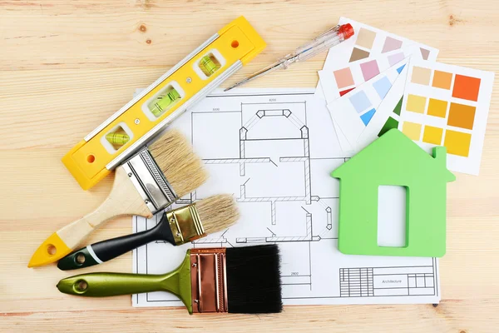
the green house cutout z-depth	67 centimeters
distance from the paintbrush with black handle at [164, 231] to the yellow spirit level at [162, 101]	12 centimeters
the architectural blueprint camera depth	68 centimeters
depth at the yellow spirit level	67 centimeters
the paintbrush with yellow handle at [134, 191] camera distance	66 centimeters
